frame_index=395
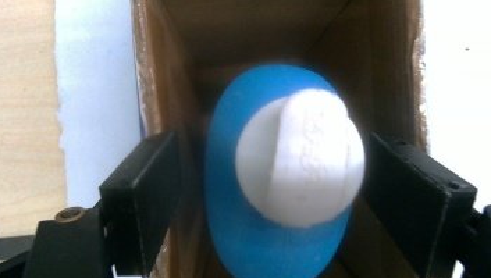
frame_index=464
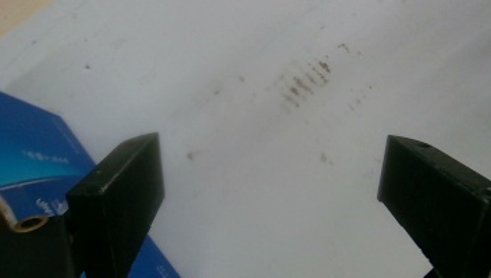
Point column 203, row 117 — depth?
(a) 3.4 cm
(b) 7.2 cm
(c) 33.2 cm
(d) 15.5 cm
(c) 33.2 cm
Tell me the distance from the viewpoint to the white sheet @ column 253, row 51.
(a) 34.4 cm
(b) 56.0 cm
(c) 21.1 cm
(a) 34.4 cm
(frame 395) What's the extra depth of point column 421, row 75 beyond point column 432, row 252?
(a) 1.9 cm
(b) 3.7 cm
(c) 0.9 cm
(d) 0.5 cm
(b) 3.7 cm
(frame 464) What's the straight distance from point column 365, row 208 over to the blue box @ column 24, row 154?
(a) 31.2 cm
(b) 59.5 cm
(a) 31.2 cm
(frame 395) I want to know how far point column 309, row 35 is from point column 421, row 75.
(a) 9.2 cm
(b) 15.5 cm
(a) 9.2 cm
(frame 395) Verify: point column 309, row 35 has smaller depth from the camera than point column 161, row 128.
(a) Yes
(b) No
(b) No
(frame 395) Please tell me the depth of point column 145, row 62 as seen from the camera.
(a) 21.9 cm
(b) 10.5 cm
(b) 10.5 cm
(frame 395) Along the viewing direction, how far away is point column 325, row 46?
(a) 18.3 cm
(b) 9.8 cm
(a) 18.3 cm
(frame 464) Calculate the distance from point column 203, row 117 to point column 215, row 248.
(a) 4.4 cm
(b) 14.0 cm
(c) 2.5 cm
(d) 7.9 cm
(b) 14.0 cm
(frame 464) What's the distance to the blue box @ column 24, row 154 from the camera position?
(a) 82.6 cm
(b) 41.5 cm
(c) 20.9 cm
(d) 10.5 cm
(c) 20.9 cm
